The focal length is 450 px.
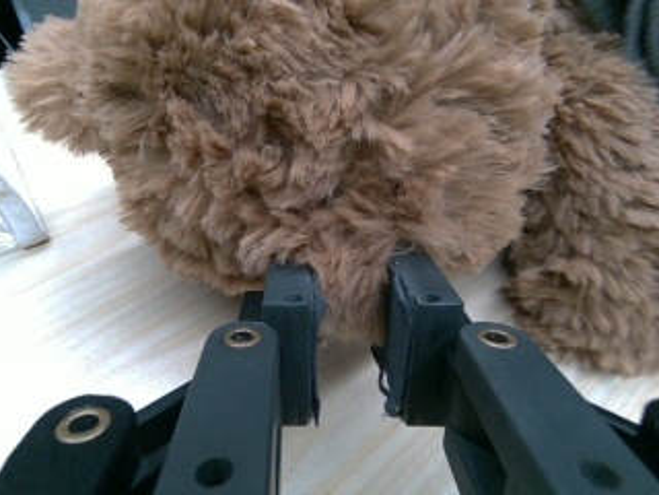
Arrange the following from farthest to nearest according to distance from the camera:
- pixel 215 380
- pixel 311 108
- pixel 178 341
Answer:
pixel 178 341 → pixel 311 108 → pixel 215 380

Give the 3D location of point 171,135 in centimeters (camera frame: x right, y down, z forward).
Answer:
(-3.1, -2.2, 8.6)

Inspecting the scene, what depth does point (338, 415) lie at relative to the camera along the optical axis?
0.130 m

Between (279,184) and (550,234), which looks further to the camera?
(550,234)

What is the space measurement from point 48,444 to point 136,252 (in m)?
0.137

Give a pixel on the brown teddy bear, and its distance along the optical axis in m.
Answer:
(332, 155), 0.087 m

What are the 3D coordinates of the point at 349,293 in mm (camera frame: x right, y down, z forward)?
(4, 9, 92)

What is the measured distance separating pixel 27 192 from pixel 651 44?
25.9 cm

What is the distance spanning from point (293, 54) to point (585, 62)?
0.124 metres

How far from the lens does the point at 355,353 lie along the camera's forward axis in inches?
5.65

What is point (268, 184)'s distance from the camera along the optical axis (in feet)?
0.286

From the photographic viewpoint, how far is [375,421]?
129mm

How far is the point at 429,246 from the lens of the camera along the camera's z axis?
0.315 ft

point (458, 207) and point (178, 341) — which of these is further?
point (178, 341)

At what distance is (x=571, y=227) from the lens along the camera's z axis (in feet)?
0.507

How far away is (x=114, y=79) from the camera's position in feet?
0.283

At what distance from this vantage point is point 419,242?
96 millimetres

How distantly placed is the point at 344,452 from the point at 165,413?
0.072m
